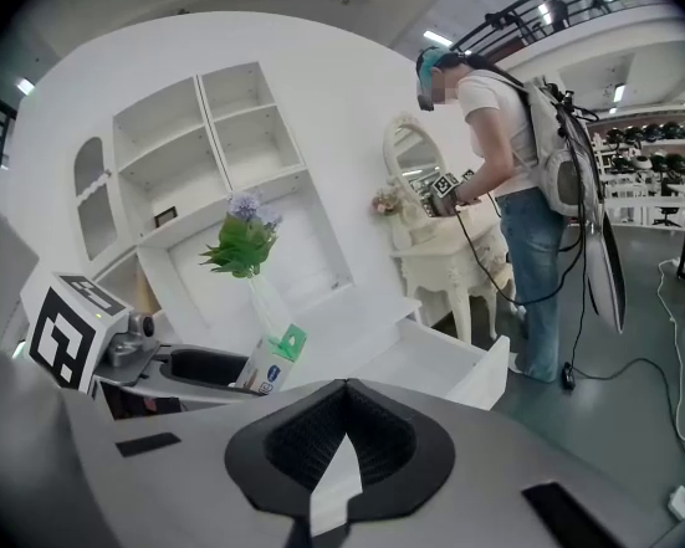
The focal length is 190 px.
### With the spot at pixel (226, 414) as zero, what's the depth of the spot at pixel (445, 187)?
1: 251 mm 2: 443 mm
2

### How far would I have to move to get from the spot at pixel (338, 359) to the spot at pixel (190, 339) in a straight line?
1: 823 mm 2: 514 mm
1

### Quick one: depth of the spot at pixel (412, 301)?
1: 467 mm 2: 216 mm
1

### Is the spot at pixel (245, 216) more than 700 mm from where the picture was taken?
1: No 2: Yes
1

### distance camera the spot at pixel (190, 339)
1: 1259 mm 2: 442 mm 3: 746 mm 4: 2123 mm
3

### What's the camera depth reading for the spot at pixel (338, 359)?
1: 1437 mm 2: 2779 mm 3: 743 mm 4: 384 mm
4

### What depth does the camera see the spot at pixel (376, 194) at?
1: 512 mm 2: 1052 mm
2

